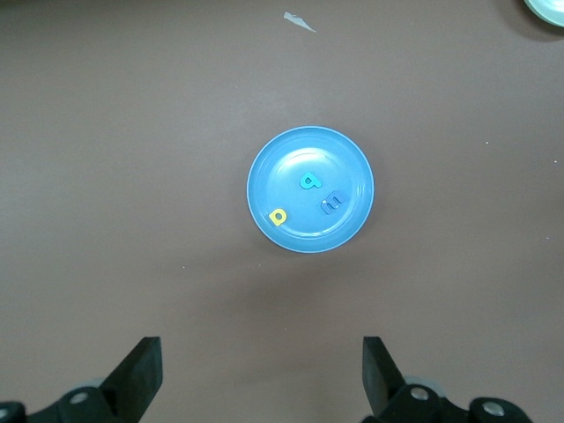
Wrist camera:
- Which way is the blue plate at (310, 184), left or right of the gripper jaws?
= right
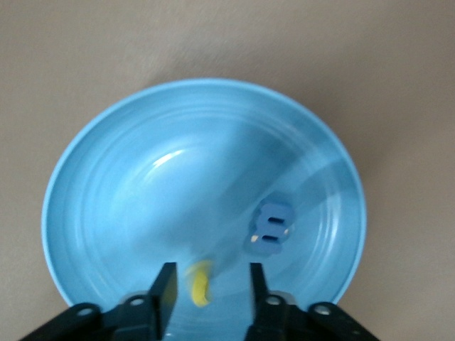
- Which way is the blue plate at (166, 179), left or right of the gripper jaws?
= left
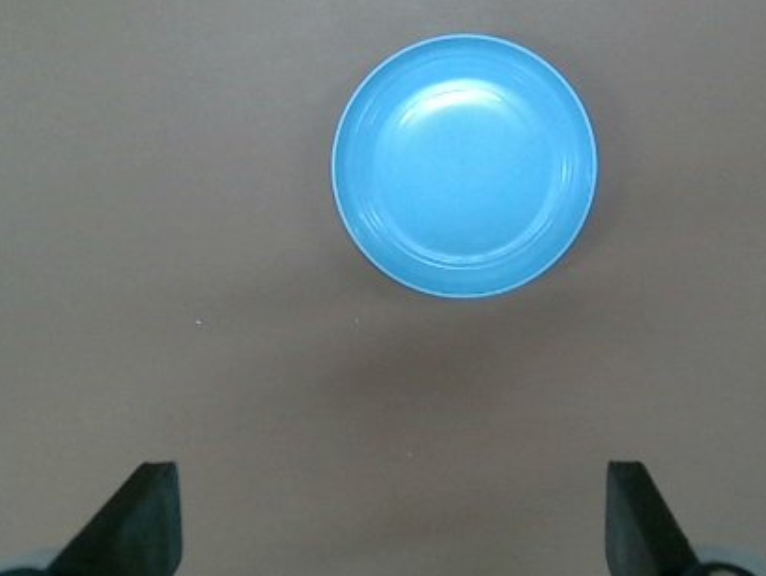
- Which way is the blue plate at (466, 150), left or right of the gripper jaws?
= right
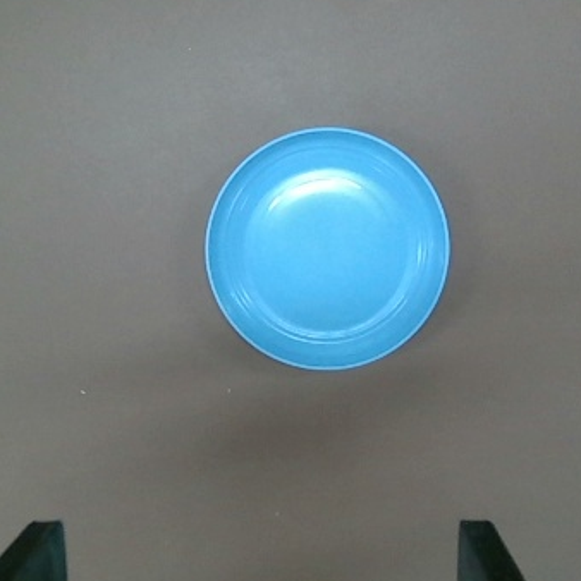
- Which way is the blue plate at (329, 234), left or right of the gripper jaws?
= right
